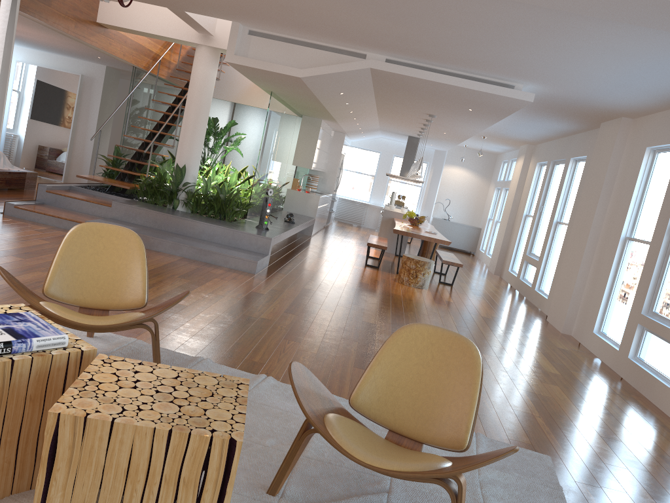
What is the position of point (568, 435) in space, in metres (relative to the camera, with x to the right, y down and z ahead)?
(1.53, 1.20, 3.79)

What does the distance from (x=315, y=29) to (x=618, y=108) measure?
137 inches

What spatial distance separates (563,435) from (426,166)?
13060 millimetres

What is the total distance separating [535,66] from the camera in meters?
5.47

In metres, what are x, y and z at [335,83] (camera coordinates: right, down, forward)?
(0.01, -2.05, 7.07)

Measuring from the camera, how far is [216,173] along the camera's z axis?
8863mm

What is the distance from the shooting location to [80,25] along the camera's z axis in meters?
7.37

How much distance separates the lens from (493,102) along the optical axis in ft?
22.3

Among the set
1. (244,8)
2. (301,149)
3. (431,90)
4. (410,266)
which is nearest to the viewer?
(244,8)

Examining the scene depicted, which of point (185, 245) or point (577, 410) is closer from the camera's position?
point (577, 410)

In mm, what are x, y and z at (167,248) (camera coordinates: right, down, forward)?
(-1938, -34, 6726)

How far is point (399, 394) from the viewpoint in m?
2.61

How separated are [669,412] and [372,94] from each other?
547cm

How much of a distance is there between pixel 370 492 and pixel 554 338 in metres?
4.93

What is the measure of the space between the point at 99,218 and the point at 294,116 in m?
4.40

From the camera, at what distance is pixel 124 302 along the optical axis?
11.0 ft

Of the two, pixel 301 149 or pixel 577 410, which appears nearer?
pixel 577 410

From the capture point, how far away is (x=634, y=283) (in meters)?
6.03

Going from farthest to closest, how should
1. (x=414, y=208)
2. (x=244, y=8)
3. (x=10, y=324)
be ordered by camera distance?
(x=414, y=208) > (x=244, y=8) > (x=10, y=324)

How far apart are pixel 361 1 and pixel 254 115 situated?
25.0 feet

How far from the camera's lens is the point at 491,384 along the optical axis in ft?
14.8

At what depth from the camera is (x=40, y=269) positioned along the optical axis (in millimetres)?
4902

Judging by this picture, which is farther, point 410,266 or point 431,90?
point 410,266
